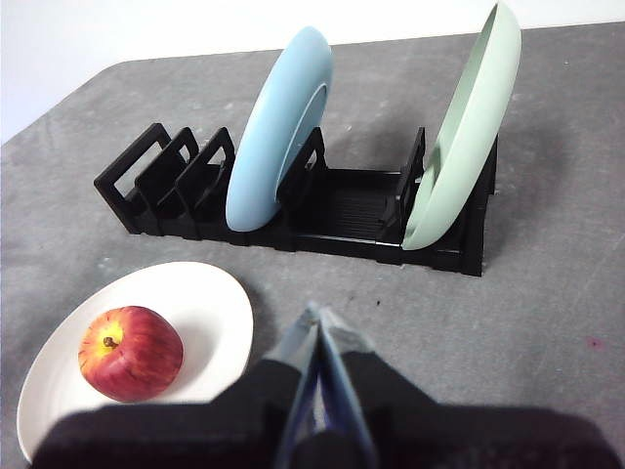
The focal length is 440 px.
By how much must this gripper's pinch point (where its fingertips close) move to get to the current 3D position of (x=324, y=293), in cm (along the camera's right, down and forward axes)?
(0.4, 2.9, 26.6)

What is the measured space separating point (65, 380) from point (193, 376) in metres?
0.12

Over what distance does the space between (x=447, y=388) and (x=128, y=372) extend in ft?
0.75

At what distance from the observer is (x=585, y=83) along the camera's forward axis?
0.53m

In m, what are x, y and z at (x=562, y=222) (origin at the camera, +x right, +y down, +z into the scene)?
(0.215, -0.010, 0.393)

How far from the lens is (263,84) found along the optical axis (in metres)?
0.74

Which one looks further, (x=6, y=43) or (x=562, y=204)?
(x=6, y=43)

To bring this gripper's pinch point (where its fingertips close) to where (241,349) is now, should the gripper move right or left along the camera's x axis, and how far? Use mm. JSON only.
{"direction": "left", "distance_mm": 63}

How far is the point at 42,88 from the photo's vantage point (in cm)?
102.4

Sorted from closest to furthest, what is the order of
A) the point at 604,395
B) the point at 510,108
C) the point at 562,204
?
the point at 604,395 < the point at 562,204 < the point at 510,108

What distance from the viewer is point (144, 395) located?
336mm

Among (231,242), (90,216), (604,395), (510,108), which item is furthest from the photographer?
(90,216)

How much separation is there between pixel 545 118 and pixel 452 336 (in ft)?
1.00

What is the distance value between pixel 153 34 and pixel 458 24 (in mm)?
602

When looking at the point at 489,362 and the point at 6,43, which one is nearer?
the point at 489,362

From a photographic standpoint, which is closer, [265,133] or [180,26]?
[265,133]

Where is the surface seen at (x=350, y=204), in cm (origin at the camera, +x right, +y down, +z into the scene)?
(3.2, -3.1, 47.2)

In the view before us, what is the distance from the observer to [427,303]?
1.205 ft

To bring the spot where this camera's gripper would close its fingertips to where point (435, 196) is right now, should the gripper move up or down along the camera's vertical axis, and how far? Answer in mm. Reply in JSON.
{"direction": "up", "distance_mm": 49}

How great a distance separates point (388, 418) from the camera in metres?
0.06

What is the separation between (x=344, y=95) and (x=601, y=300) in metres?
0.45

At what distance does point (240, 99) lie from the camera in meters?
0.72

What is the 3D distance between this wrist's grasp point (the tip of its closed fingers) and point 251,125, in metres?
0.22

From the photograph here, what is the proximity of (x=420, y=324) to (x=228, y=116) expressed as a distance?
47.5 centimetres

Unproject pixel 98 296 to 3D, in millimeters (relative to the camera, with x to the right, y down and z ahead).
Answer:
(-214, 61, 426)

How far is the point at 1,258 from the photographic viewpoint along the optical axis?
21.85 inches

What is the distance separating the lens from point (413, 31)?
28.75 inches
